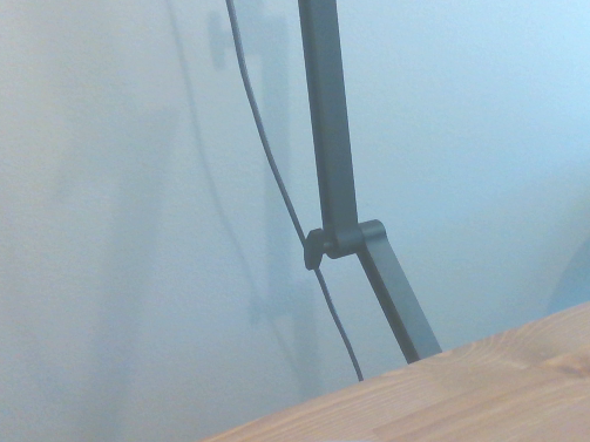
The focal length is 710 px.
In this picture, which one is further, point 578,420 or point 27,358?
point 27,358

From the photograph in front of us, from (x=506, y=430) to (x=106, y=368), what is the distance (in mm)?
434

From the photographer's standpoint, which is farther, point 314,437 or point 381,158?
point 381,158

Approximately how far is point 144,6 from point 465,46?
1.189 ft

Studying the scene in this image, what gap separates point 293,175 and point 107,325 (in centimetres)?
24.4

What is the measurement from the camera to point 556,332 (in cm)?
53.6

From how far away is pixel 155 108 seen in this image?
0.67 m

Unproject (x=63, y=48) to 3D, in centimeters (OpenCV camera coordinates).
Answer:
(-19.7, -14.8, 61.5)

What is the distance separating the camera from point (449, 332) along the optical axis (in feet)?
3.06

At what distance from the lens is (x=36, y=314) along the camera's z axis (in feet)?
2.22

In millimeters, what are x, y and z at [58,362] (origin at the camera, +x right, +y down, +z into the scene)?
(-230, 138, 700)

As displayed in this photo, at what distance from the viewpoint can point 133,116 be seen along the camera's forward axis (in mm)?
660

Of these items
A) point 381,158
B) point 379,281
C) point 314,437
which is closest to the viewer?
point 314,437

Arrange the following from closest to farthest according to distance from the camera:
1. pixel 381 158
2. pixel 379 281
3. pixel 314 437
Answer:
pixel 314 437 < pixel 379 281 < pixel 381 158

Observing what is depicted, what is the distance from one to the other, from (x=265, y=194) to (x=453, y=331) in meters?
0.35

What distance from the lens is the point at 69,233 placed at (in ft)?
2.19

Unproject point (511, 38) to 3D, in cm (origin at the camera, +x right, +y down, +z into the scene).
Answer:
(25.2, -21.3, 82.2)

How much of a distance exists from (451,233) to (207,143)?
347mm

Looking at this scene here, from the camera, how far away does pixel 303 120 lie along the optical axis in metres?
0.74

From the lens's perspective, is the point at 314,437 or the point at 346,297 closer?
the point at 314,437

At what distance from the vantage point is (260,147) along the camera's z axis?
728mm

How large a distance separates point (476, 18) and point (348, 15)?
0.17 m

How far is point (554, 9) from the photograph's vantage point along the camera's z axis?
837 millimetres
